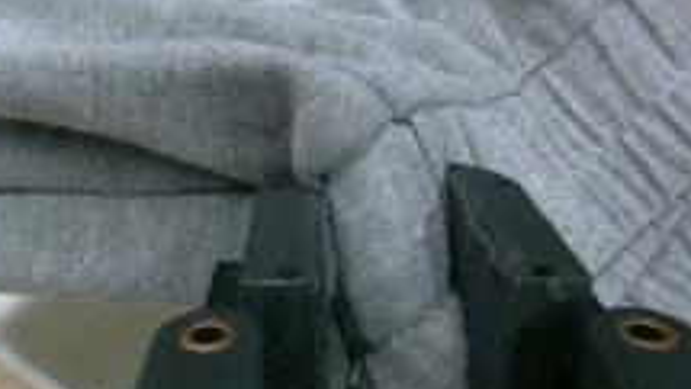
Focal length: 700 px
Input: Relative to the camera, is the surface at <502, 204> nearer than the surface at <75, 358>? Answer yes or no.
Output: yes
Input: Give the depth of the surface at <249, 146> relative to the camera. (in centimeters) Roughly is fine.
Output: about 11 cm
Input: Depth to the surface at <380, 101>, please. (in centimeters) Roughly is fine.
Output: about 11 cm
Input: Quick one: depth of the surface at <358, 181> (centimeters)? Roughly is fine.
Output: about 11 cm
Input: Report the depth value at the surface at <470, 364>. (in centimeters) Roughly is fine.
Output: about 9 cm
